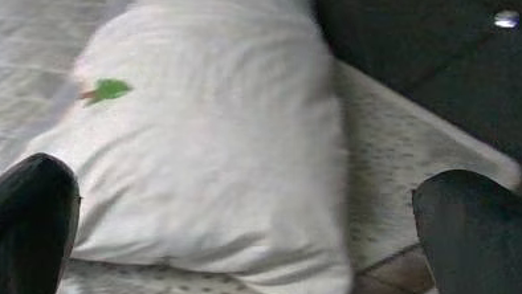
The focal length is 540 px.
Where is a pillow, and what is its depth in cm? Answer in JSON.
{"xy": [199, 138], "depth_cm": 49.3}
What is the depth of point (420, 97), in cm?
72.3
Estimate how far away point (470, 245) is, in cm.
8.4
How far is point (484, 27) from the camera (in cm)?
61.5
